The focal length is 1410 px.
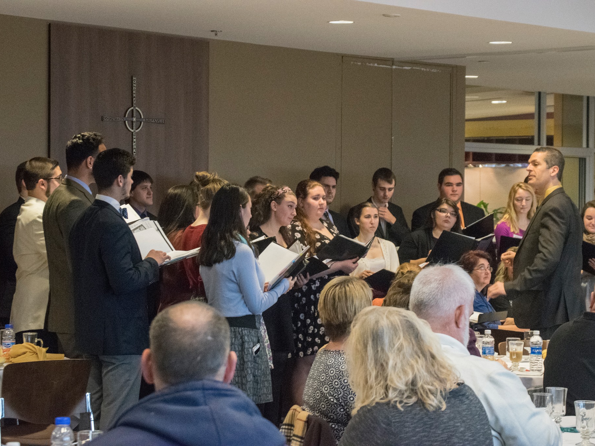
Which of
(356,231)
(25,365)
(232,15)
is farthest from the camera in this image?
(356,231)

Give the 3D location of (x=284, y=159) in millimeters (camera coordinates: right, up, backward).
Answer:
(-117, 592, -13099)

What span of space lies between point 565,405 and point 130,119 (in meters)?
6.72

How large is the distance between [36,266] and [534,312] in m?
3.30

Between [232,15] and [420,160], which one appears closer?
[232,15]

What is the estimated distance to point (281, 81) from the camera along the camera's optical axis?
13031mm

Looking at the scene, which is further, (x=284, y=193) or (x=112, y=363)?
(x=284, y=193)

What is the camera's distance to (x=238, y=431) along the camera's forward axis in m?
2.91

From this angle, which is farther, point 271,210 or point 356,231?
point 356,231

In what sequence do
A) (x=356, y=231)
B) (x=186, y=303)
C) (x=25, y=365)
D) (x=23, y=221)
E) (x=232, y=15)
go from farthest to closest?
(x=356, y=231) → (x=232, y=15) → (x=23, y=221) → (x=25, y=365) → (x=186, y=303)

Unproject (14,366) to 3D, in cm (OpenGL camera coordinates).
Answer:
(-133, -68, -667)

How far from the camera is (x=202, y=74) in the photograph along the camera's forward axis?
12.3 metres

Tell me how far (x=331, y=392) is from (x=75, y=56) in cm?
630

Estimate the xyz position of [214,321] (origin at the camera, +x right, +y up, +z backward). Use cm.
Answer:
(-19, -22, -317)

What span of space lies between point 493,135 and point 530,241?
931 centimetres

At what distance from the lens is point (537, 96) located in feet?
62.7

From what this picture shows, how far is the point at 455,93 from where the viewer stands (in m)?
15.0

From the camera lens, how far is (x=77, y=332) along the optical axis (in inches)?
282

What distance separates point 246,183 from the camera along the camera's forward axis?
11740 millimetres

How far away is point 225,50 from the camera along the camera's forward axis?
12.5 meters

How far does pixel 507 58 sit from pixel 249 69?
2.65 metres

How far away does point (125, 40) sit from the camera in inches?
457

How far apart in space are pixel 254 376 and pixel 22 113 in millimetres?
4153
